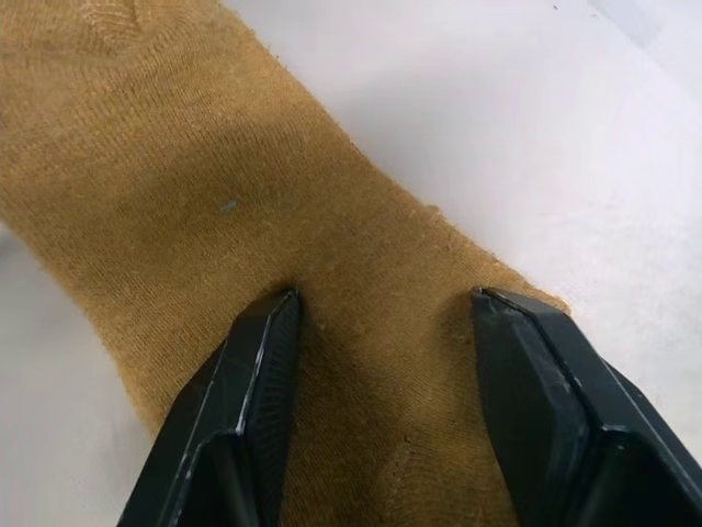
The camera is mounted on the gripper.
As far as I can tell, the surface at (133,86) is 10.1 centimetres from the camera.
From the viewpoint of this photo, the surface at (55,337) is 8.9 centimetres away.
Comparing how far the surface at (241,481) and the surface at (474,368) are from the camera, the nearer is the surface at (241,481).
Taking depth into account, the surface at (55,337) and the surface at (174,268) are 2.8 centimetres apart.
